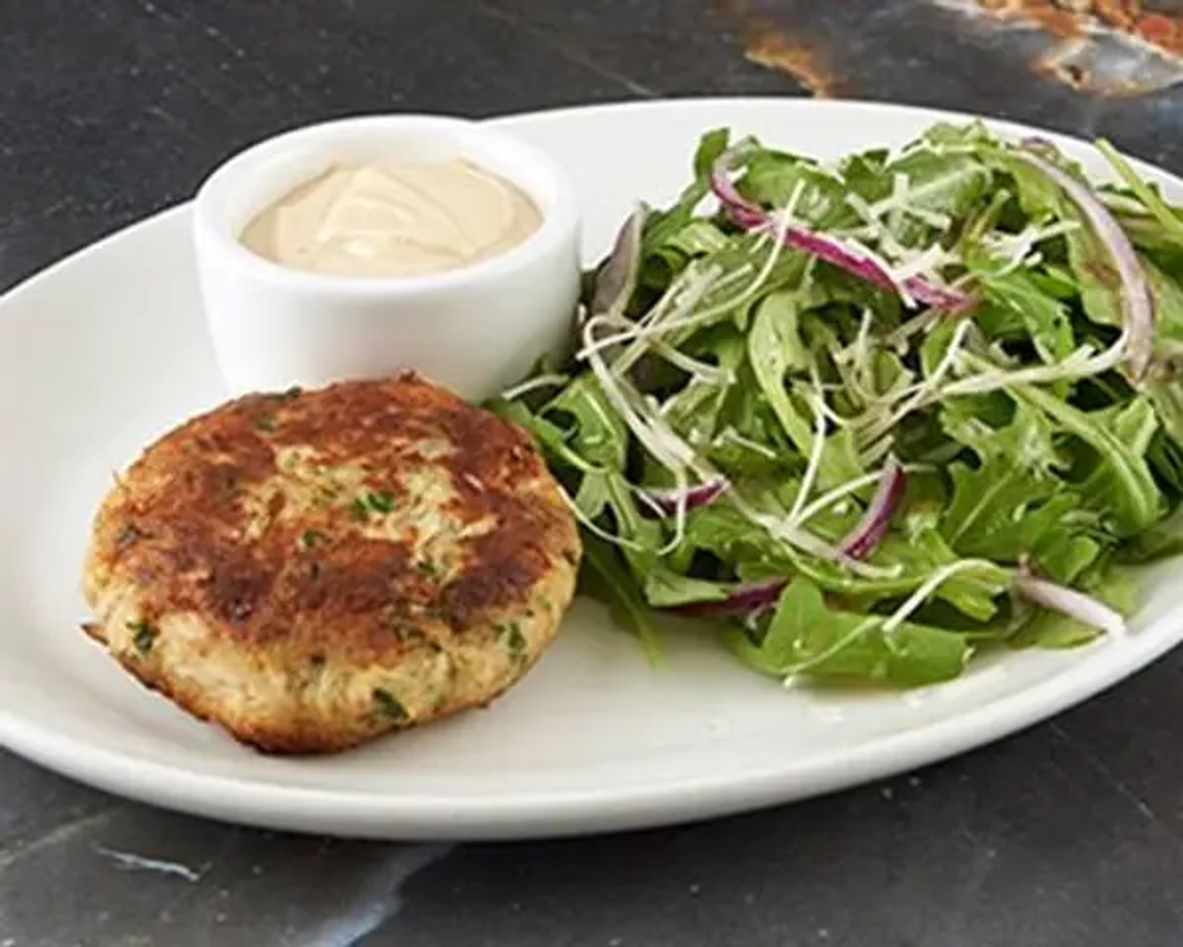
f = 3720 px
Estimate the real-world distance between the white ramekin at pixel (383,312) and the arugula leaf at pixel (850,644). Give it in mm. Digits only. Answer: 112
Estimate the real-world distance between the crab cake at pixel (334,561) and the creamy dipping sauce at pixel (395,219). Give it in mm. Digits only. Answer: 100
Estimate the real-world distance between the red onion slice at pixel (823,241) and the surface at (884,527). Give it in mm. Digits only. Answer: 60
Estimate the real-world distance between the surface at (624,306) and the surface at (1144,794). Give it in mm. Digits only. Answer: 138
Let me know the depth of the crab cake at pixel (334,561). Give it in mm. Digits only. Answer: 592
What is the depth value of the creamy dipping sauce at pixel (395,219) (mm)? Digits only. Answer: 671
